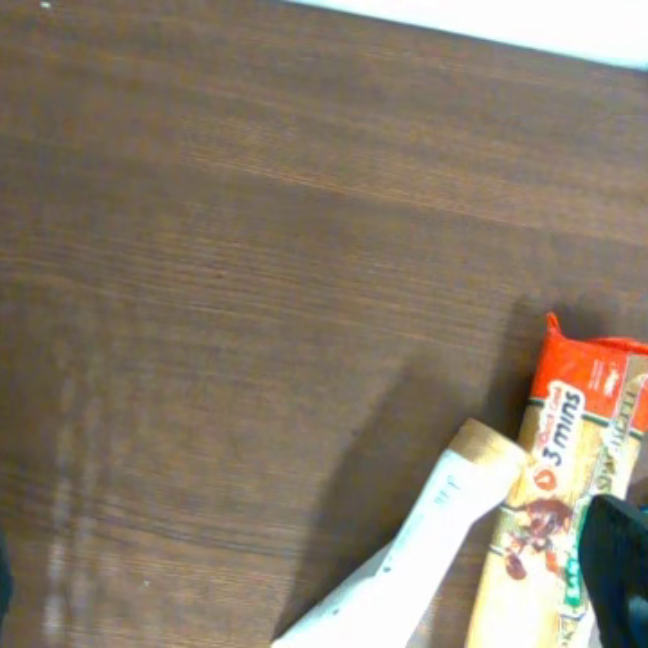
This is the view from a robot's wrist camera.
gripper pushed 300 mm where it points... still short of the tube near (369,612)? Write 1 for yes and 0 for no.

0

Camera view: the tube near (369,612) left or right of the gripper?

Right

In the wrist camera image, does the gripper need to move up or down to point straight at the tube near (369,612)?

Down

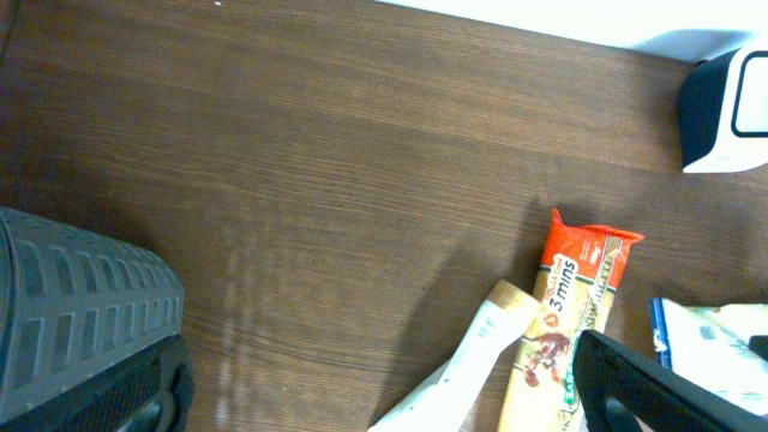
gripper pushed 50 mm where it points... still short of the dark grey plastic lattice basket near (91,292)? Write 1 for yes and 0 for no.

1

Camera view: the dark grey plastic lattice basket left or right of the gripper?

Left

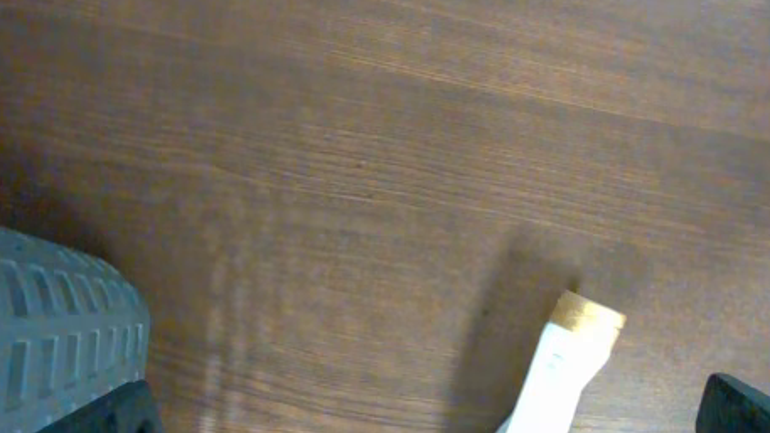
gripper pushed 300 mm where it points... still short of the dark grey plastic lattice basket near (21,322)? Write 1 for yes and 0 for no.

0

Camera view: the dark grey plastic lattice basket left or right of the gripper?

Left

